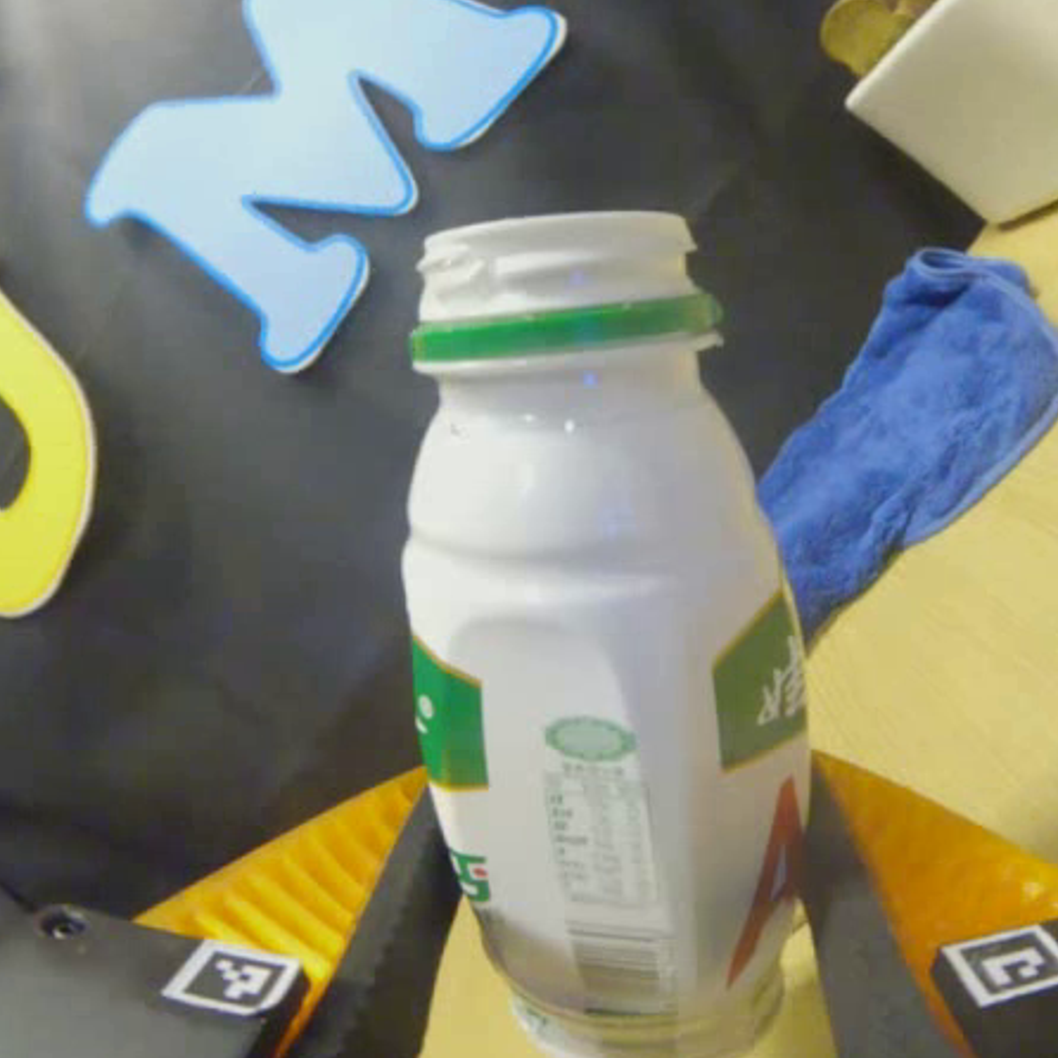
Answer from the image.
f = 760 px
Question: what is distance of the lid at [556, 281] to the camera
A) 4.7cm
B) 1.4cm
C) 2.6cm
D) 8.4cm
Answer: D

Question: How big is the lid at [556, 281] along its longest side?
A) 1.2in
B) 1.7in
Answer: A

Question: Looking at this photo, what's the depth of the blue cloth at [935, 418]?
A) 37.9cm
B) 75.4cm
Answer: A

